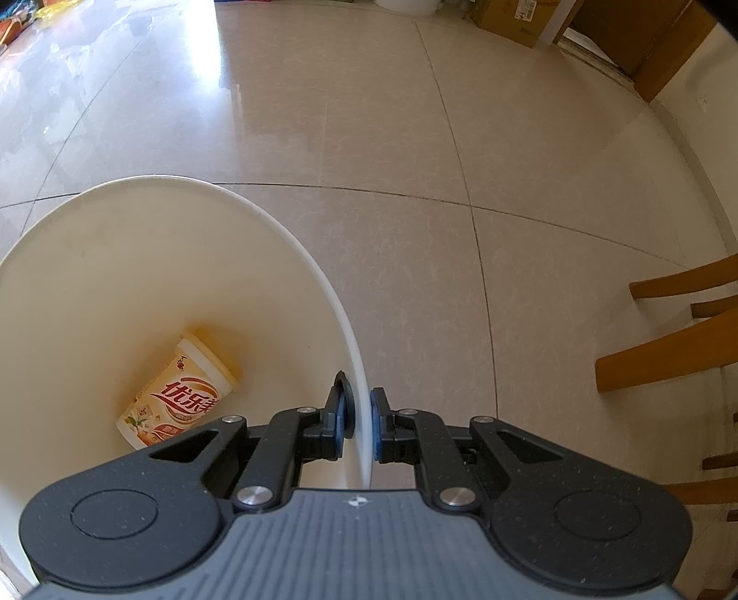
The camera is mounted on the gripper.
- What is the true 3D distance from the spot at pixel (542, 470) to the spot at pixel (489, 41), in m?
= 1.22
- From where this photo was taken, how far away is the spot at pixel (512, 62), in m?
= 0.75
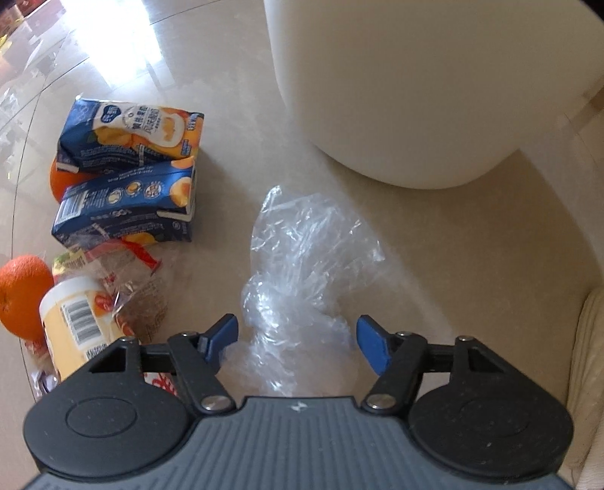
- What is the true 3D distance from the spot at pixel (182, 102) to the spot at pixel (336, 117), in m?
= 0.16
- From where this photo was taken, how far away is the spot at pixel (65, 176), in m?
= 0.16
